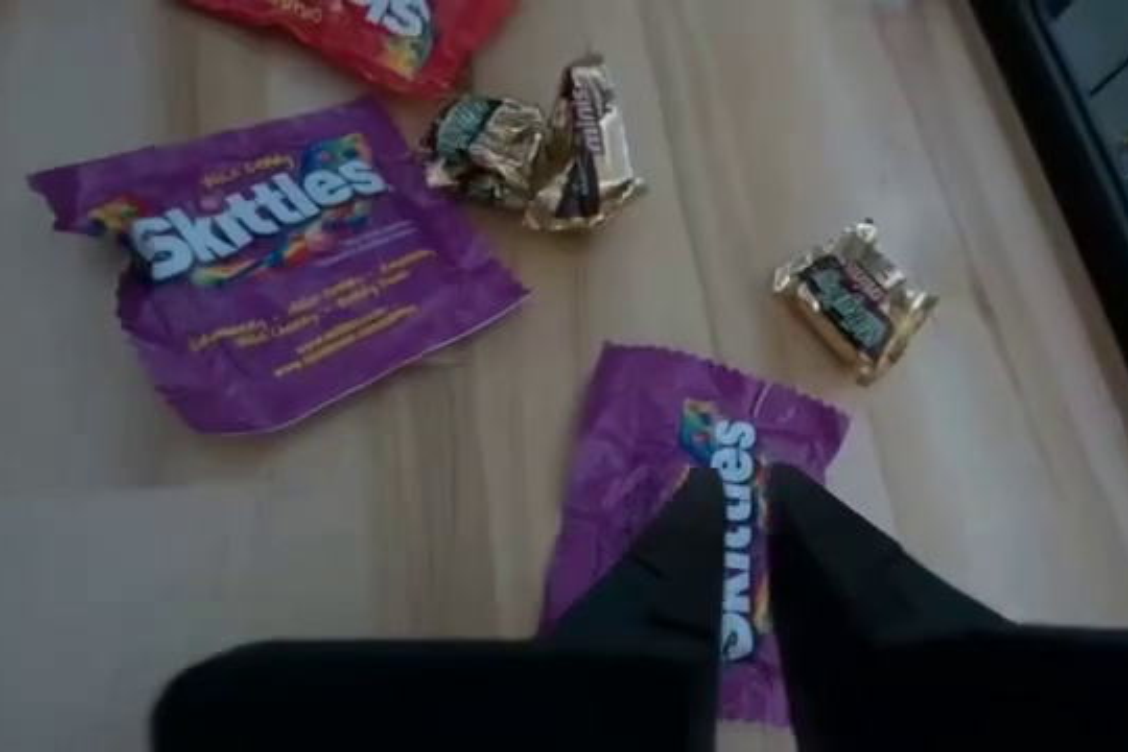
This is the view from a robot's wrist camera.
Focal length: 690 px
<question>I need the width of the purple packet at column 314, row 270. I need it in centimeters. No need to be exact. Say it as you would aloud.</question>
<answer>eight centimetres</answer>
